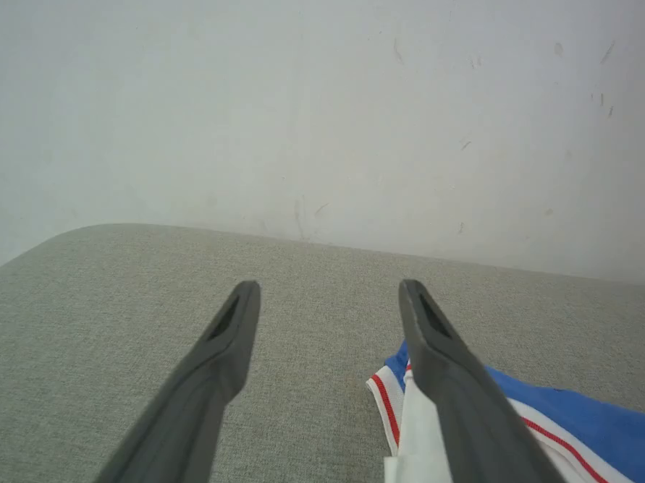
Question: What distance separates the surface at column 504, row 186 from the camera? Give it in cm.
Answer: 52.9 cm

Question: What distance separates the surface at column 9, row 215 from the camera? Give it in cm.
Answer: 68.7 cm

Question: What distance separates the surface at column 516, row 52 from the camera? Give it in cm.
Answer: 45.0 cm

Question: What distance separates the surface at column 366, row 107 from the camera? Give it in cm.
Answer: 51.0 cm

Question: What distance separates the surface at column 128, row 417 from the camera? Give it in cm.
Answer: 21.5 cm

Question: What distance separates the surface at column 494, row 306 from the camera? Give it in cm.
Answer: 34.0 cm

